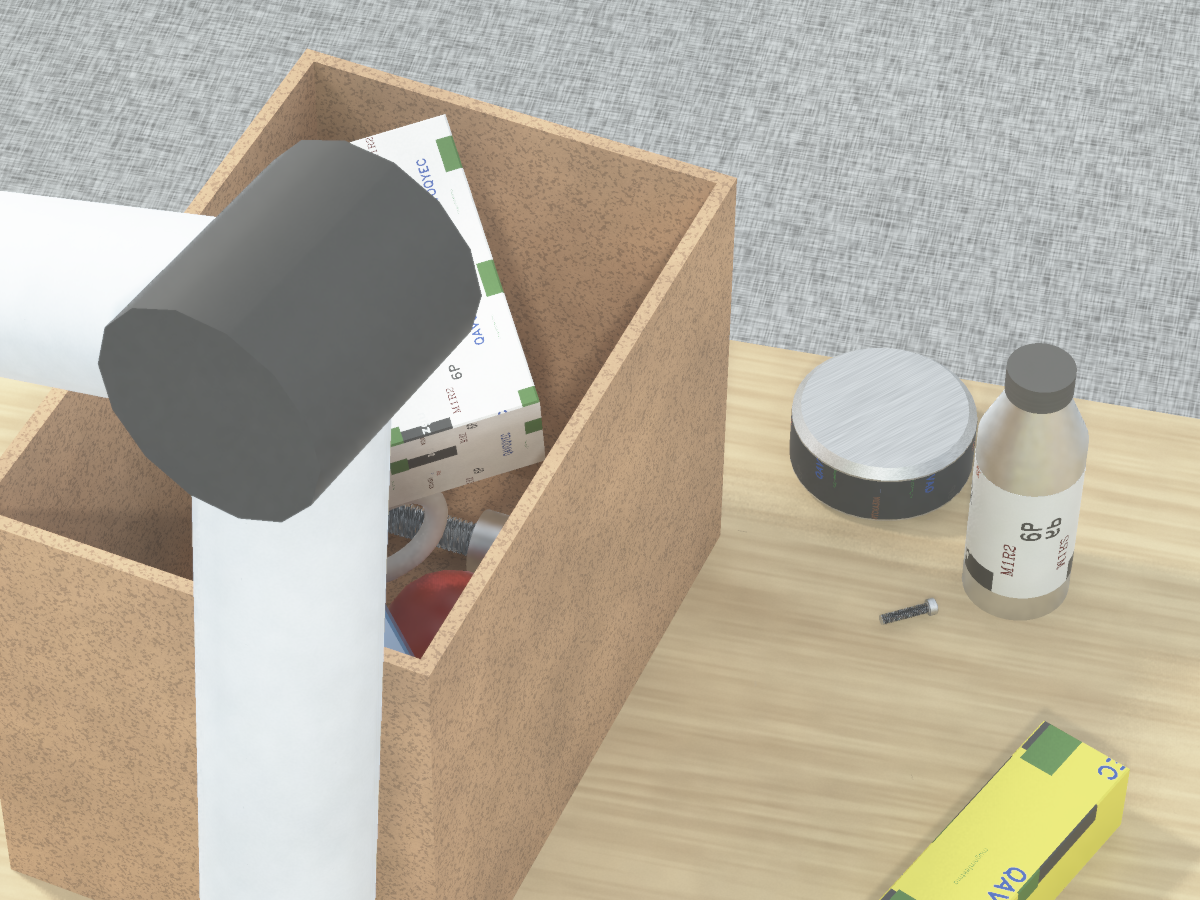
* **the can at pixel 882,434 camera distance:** 1.87 m
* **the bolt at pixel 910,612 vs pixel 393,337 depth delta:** 0.76 m
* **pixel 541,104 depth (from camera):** 3.44 m
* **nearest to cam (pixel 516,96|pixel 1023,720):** pixel 1023,720
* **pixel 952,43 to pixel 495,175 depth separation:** 1.74 m
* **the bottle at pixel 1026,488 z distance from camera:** 1.78 m
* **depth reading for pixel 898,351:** 1.91 m
